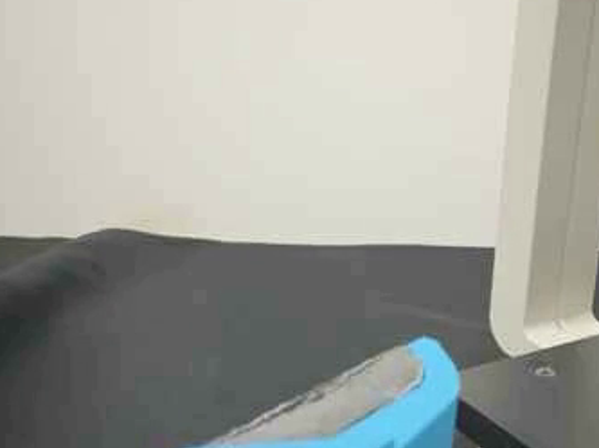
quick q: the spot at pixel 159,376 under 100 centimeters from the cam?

yes

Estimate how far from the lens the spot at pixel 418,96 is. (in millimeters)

~990 millimeters

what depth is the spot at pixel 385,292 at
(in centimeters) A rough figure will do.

~90 centimeters

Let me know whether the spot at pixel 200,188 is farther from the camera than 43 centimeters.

yes

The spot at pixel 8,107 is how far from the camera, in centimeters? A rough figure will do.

~107 centimeters

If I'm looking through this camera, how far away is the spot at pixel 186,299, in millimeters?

~870 millimeters

